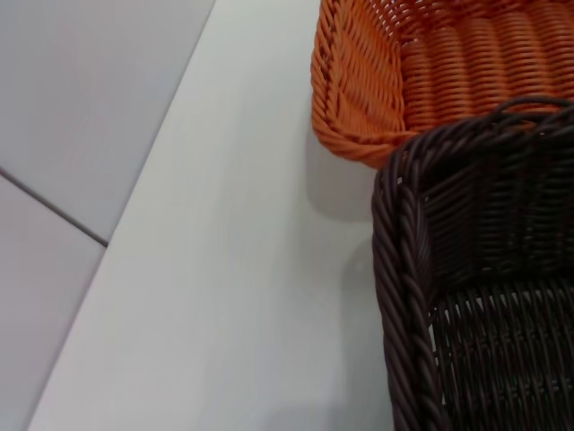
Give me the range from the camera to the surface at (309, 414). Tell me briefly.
35.1 cm or so.
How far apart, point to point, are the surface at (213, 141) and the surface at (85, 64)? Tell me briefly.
roughly 12.4 cm
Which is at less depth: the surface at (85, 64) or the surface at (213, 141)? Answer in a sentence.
The nearer one is the surface at (85, 64).
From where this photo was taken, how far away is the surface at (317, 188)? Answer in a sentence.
It's roughly 43.4 cm from the lens.
